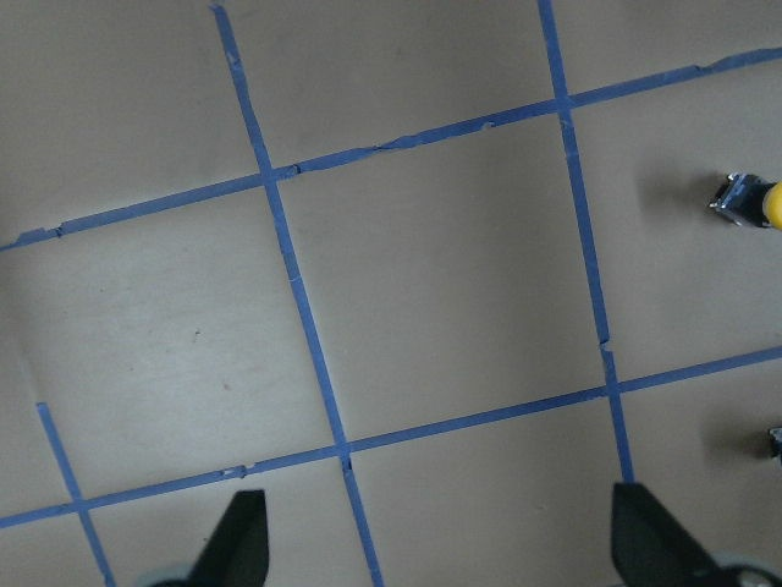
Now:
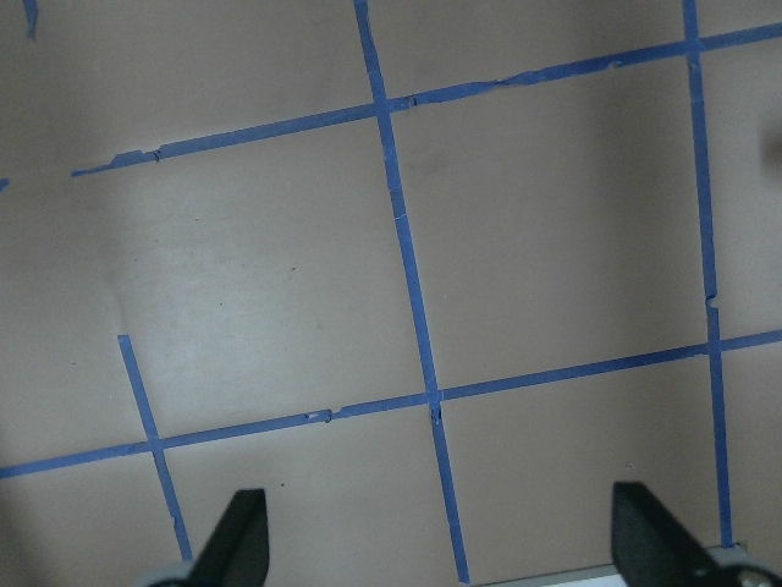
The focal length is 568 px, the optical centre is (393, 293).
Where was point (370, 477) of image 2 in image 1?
[288, 529]
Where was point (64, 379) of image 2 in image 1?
out of view
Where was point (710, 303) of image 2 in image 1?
[604, 348]
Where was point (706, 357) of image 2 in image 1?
[606, 399]
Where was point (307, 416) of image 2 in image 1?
[222, 473]
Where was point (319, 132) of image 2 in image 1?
[211, 203]
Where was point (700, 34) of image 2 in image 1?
[569, 92]
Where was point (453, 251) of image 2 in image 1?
[350, 309]
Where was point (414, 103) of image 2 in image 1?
[298, 171]
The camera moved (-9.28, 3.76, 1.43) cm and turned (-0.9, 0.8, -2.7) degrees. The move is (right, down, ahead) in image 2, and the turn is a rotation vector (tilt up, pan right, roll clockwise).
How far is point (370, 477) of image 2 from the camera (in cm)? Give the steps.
In image 1: (288, 529)
Lens distortion: small
With the camera's turn undone = (288, 529) rotated by (0.9, -0.8, 2.7) degrees = (270, 514)
Shift in x = 270 − 370 = -100 px
Pixels from centre = 270 − 393 = -123 px
Depth = (focal length × move right − pixels from centre × move ahead) / shift = (568 × (-9.28) − (-123) × 1.43) / (-100) = (-5271.04 − (-175.89)) / (-100) = -5095.15 / (-100) = 51.0 cm
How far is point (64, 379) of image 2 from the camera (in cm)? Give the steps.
In image 1: out of view, so can't triangulate
Depth ≈ 48.8 cm
